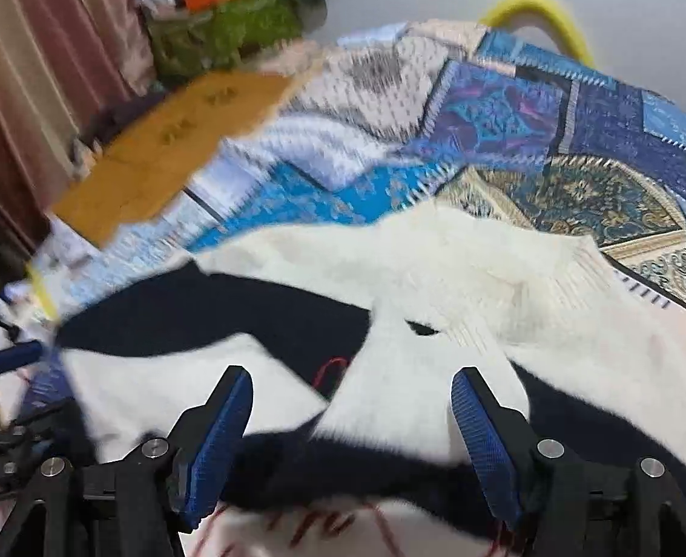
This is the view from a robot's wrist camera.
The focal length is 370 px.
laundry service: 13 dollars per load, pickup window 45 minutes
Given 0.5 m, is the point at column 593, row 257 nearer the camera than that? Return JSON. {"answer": true}
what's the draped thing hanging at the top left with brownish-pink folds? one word curtain
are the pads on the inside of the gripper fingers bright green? no, they're blue
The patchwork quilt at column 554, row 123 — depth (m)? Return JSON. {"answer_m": 0.427}
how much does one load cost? 13 dollars
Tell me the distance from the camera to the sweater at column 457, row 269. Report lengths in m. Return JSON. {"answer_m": 0.239}
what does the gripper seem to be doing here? handling or folding a garment
